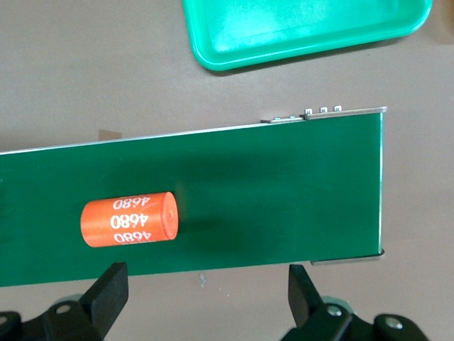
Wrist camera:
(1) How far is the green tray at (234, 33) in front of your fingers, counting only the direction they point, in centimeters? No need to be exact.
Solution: Still 17 centimeters.
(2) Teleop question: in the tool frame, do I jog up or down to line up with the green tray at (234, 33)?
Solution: Move up.
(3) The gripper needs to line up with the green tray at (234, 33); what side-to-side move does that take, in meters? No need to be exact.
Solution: Best guess: 0.02 meters to the right.
